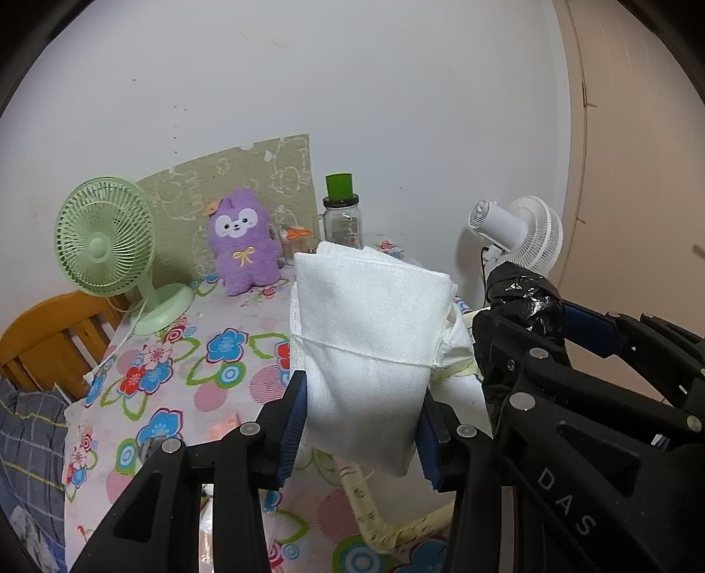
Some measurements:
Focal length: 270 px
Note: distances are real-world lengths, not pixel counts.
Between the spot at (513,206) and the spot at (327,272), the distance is 826 mm.
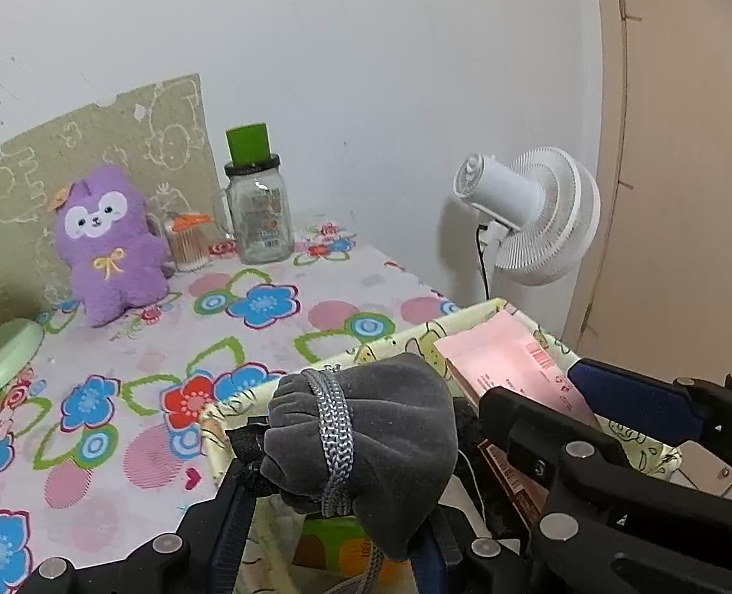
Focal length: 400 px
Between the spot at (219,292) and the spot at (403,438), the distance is 425 mm.
